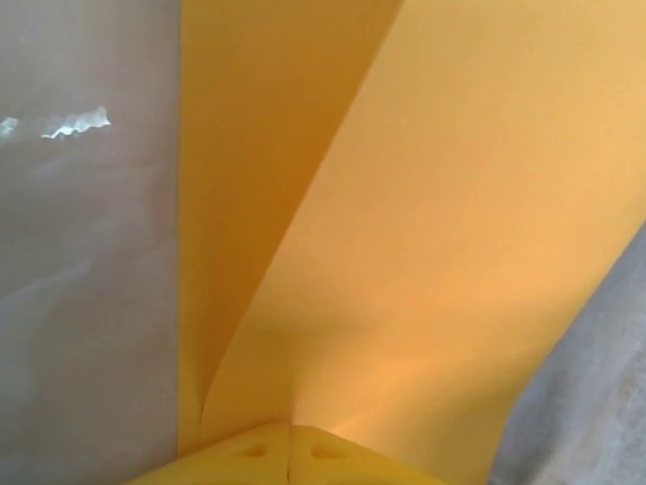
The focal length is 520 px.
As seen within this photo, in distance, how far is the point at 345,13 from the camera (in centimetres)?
7.5

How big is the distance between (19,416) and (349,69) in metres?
0.07

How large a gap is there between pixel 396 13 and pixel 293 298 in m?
0.05

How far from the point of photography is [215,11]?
0.213ft

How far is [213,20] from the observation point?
6.5 centimetres

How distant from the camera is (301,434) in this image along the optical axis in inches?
3.32

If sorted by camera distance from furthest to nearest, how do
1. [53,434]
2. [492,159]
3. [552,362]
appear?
1. [552,362]
2. [492,159]
3. [53,434]

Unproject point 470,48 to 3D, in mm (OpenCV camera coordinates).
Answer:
(25, -33, 91)

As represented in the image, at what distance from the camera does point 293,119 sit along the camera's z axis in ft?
0.25

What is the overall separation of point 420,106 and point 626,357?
195 mm

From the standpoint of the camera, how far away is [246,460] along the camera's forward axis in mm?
74

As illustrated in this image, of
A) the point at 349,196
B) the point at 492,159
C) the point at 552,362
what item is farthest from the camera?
the point at 552,362

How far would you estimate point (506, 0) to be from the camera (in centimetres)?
9.1

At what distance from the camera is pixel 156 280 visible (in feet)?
0.23

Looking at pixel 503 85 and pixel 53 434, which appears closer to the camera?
pixel 53 434

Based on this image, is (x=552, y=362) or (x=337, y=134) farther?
(x=552, y=362)

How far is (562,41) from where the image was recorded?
104mm

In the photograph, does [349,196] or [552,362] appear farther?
[552,362]

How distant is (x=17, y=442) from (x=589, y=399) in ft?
0.69

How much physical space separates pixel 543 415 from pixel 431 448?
69 mm

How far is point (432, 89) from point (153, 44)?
0.156 feet

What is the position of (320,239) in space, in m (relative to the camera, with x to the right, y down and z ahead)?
(-0.001, 0.000, 0.085)

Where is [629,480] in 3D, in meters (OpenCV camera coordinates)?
(0.167, 0.130, 0.290)
